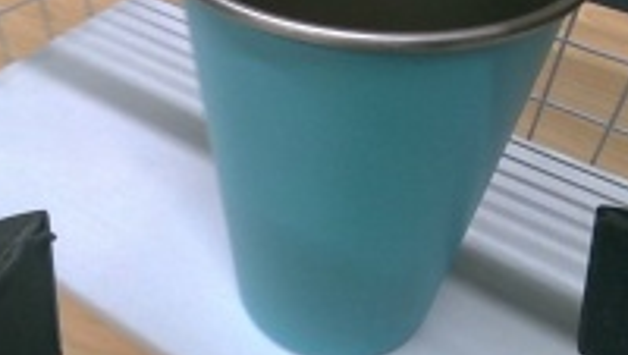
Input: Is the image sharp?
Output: No, it's a bit soft and grainy.
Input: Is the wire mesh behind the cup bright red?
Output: No, the mesh is grey.
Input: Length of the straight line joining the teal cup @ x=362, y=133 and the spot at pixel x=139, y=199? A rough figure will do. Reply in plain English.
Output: approx 0.14 meters
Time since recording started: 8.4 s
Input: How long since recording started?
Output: It has been 8.4 seconds since recording started.
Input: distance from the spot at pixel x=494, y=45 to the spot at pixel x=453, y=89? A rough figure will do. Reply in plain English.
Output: Just about 0.01 meters.
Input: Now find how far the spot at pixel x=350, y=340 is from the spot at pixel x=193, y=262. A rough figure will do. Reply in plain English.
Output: ~0.06 meters
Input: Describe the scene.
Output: A teal cup with a shiny metal rim stands on a white surface, with wire mesh behind it. Wood-toned areas show around the white surface, and dark gripper fingers are visible at the left and right edges.
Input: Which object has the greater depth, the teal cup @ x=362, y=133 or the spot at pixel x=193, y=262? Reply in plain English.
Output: The spot at pixel x=193, y=262, by depth.
